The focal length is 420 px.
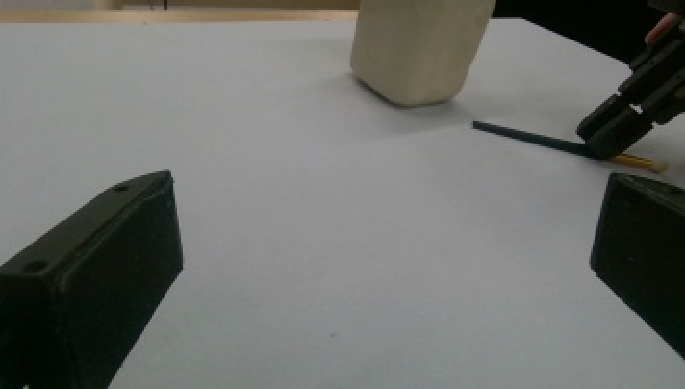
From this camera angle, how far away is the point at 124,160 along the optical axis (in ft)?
0.725

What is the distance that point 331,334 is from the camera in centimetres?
16.7

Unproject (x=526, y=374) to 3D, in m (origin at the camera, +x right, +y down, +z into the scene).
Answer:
(0.074, 0.073, 0.170)

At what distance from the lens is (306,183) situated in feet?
0.775

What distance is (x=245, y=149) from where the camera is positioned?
0.820 feet

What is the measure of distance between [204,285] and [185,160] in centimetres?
8.6

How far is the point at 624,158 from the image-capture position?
1.082 ft

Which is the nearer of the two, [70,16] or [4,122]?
[4,122]

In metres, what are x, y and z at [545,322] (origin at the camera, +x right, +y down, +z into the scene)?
(0.093, 0.058, 0.192)

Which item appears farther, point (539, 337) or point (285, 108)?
point (285, 108)

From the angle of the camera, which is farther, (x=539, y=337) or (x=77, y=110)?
(x=77, y=110)

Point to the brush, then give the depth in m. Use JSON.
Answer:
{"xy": [530, 139], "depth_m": 0.330}

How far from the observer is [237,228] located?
200 millimetres

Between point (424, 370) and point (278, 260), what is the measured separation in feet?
0.251

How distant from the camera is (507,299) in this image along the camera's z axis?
19.8 centimetres

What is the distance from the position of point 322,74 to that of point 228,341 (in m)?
0.259

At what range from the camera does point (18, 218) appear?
179mm

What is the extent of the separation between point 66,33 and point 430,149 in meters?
0.302
